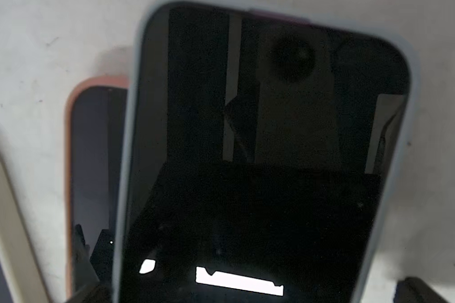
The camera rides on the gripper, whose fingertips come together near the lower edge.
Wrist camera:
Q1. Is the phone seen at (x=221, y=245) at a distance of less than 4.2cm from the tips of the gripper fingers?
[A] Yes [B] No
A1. A

